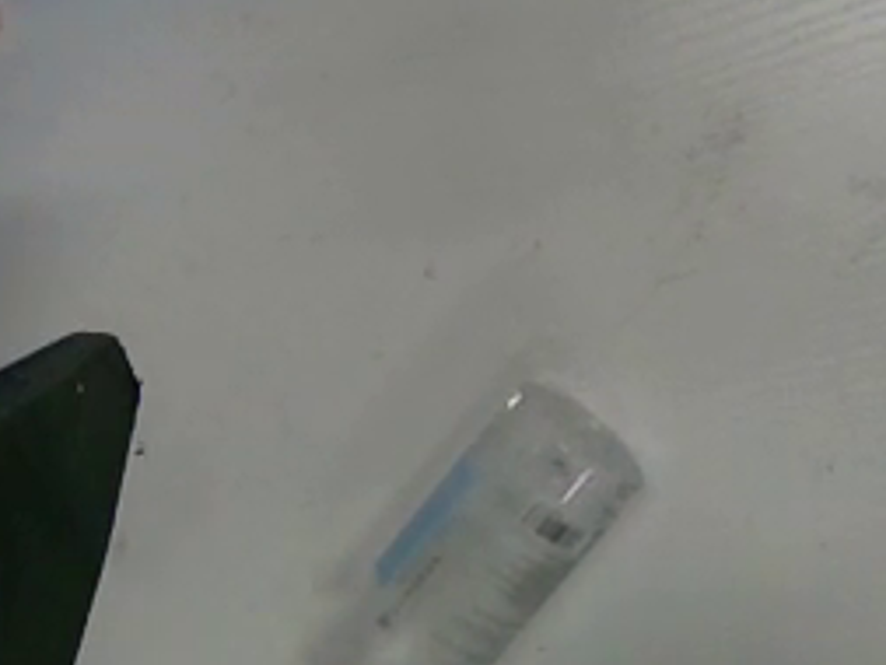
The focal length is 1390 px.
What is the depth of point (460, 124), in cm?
38.8
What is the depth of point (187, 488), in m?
0.404
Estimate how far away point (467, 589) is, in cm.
34.3
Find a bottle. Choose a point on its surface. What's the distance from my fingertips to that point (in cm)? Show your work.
Where the fingertips would meet: at (521, 354), depth: about 14.9 cm
Bottle: at (544, 477), depth: about 34.0 cm
Forward = object depth - fingertip depth = 34.0 - 14.9 = 19.1 cm
Right of the fingertips: about -0.1 cm
Down from the fingertips: about 5.5 cm
Distance = sqrt(forward^2 + right^2 + down^2) = sqrt(19.1^2 + (-0.1)^2 + 5.5^2) = 19.9 cm
